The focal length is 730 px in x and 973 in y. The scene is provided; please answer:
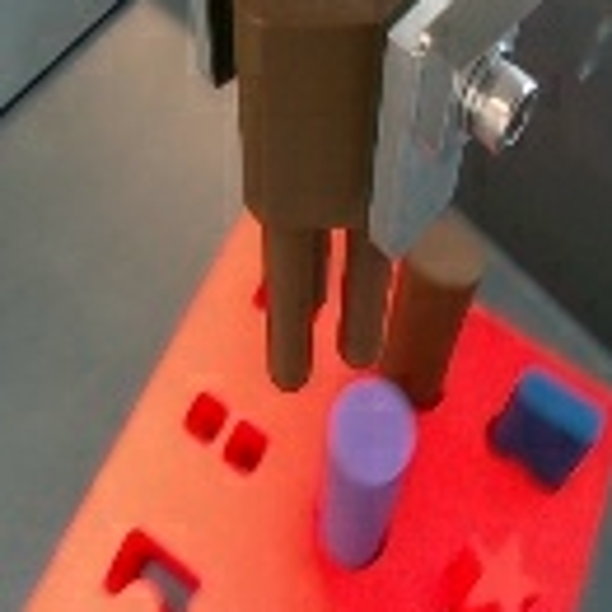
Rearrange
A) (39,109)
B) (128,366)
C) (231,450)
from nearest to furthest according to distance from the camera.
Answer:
1. (231,450)
2. (128,366)
3. (39,109)

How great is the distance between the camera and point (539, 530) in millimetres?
374

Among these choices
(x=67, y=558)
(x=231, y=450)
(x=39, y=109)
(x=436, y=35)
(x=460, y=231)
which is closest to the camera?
(x=436, y=35)

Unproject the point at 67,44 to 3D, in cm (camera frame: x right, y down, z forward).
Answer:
(-17.9, -14.8, 53.7)

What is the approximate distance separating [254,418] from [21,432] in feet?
0.498

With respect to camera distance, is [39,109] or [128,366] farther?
[39,109]

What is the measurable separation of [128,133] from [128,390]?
0.488 feet

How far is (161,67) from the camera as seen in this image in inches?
21.16

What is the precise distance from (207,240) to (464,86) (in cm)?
38.9

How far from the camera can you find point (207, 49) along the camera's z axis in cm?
14.6

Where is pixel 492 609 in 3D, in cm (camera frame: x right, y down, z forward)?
(7.9, 9.7, 31.5)

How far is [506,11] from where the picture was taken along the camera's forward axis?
106 millimetres

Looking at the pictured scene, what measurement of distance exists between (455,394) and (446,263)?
0.340 ft

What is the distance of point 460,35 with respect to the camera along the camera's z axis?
0.107 metres

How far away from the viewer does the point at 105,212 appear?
0.491m

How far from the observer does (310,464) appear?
15.07 inches

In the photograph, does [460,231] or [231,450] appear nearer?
[460,231]

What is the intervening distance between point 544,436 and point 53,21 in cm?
40.6

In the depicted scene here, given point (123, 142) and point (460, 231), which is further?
point (123, 142)

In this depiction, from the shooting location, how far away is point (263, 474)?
380mm

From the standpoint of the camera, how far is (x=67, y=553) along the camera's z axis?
363 mm

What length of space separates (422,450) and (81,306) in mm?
227

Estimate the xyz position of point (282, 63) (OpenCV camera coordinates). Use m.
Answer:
(-0.004, -0.029, 0.114)
